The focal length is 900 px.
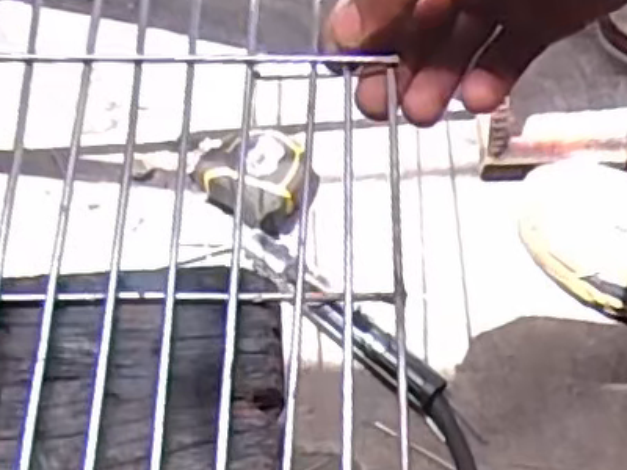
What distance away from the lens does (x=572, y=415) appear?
0.680 meters

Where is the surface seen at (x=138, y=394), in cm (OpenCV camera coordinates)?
(-5.7, 5.3, 29.6)

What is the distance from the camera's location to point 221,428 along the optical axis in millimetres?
288

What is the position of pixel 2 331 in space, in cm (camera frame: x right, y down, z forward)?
(-10.5, 3.3, 30.8)

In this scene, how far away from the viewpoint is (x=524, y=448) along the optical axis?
668 millimetres

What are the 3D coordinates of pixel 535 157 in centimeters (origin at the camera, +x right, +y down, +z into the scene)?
(18.3, -6.2, 75.0)

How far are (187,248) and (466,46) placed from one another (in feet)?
1.442

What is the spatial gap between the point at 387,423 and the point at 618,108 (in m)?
0.359

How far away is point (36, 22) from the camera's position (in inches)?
30.29

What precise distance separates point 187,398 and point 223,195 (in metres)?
0.480

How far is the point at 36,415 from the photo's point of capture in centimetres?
29.3

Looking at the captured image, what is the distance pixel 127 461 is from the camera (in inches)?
11.22

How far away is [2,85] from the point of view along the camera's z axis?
0.811 metres

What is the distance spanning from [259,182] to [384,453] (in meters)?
0.238

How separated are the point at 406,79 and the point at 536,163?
42.2 centimetres

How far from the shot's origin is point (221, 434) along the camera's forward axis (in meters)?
0.287

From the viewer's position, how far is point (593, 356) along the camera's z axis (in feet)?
2.296
